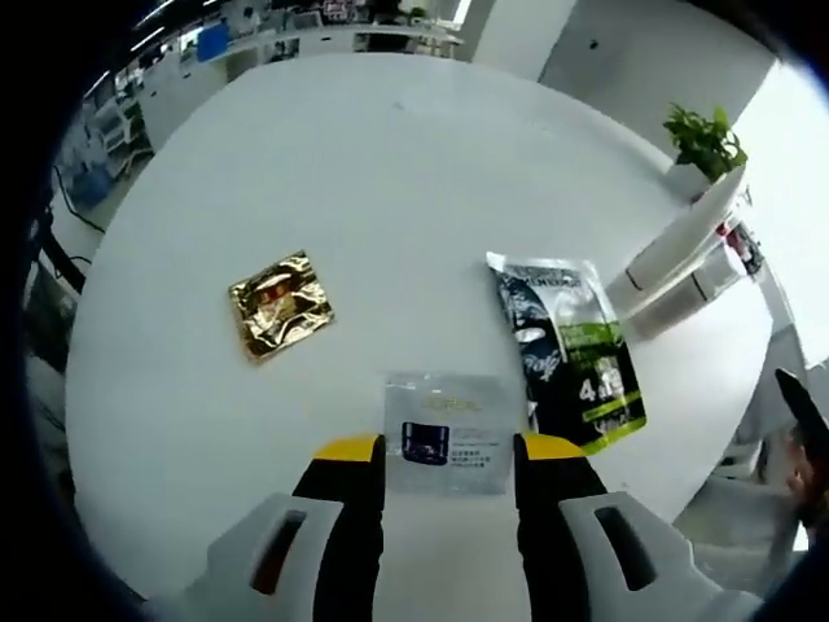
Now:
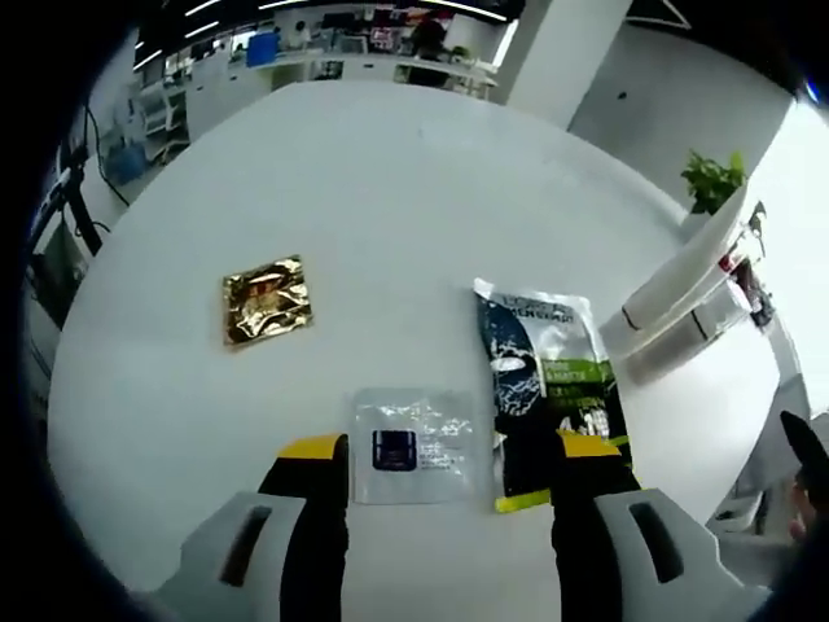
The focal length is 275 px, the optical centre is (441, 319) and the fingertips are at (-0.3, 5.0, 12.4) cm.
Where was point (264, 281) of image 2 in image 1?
[273, 285]
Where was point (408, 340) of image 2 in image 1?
[432, 323]
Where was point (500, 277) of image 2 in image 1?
[508, 248]
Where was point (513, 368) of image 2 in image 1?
[535, 338]
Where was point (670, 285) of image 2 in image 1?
[671, 251]
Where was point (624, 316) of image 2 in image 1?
[628, 278]
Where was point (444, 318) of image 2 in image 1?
[463, 296]
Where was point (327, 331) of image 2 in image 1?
[349, 325]
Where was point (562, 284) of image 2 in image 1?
[566, 248]
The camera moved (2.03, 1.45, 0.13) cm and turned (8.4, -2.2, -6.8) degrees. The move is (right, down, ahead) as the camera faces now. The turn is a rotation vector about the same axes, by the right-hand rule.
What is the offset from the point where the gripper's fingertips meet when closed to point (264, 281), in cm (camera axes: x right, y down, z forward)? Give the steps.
In image 1: (273, 285)
Lens distortion: too large to triangulate
Estimated depth ~ 16.2 cm
Right of the camera ~ -12.4 cm
Down from the camera ~ -2.6 cm
From the fingertips = (right, down, depth) - fingertips = (-12.4, -2.6, 16.2) - (-0.3, 5.0, 12.4) = (-12.1, -7.6, 3.8) cm
Is that point where the fingertips would close? no
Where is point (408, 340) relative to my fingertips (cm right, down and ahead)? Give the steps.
In image 1: (432, 323)
Lens distortion: small
Corrected for the turn = (432, 323) rotated by (-8.4, 2.2, 6.8) degrees = (440, 363)
Parallax in x = 440 - 408 = 32 px
Pixels from centre = 440 - 441 = -1 px
Depth = (focal length * move right - pixels from centre * move ahead) / parallax = (275 * 2.03 - (-1) * 0.13) / 32 = (558.25 - (-0.13)) / 32 = 558.38 / 32 = 17.4 cm
Right of the camera = (x - centre x) * depth / focal length = (408 - 441) * 17.4 / 275 = -2.1 cm
Down from the camera = (y - centre y) * depth / focal length = (340 - 319) * 17.4 / 275 = 1.3 cm
From the fingertips = (right, down, depth) - fingertips = (-2.1, 1.3, 17.4) - (-0.3, 5.0, 12.4) = (-1.8, -3.7, 5.0) cm
Is that point where the fingertips would close? no
